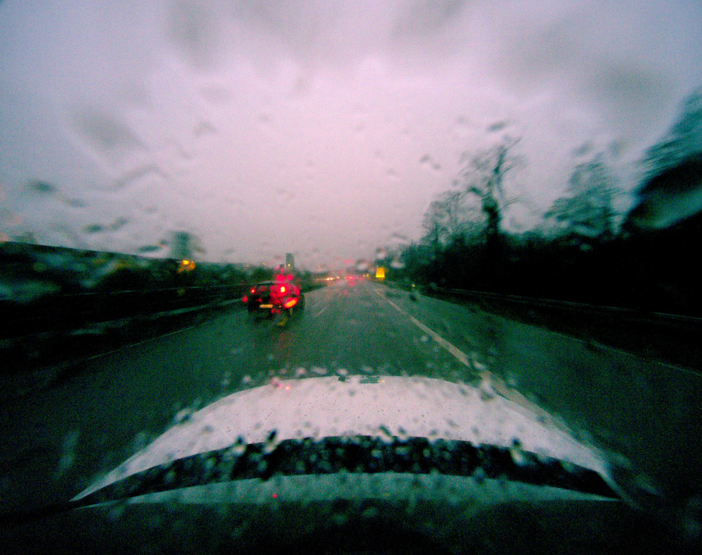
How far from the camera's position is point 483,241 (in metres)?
28.6

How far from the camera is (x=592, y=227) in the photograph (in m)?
13.7

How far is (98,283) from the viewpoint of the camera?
2123 cm

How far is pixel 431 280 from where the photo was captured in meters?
39.9

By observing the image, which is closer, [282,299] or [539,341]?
[539,341]

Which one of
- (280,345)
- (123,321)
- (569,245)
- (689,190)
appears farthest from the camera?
(689,190)

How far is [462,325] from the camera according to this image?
26.6ft

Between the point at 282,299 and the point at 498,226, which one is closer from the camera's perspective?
the point at 282,299

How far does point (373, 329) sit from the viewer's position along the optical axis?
25.1 ft

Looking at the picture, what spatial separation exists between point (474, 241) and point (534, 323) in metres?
20.9

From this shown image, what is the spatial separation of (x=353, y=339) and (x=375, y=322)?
2.32 m

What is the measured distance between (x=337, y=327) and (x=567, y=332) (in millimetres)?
6327

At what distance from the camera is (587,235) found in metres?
13.6

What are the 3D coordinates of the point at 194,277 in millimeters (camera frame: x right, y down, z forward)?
(-6344, 72, 10350)

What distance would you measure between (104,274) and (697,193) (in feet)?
179

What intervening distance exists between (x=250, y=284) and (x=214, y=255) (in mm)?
2909

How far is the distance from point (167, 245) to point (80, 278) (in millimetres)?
17184

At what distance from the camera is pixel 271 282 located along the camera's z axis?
903 centimetres

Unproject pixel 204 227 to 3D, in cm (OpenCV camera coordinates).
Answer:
(-597, -189, 1039)

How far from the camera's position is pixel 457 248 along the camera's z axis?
47.8m

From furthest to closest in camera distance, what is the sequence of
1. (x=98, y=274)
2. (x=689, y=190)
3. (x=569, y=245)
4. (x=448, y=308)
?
(x=689, y=190) > (x=98, y=274) > (x=569, y=245) > (x=448, y=308)

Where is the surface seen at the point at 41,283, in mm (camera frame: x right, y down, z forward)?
(-20448, 492, 17073)

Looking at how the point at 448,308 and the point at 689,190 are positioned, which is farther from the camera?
the point at 689,190
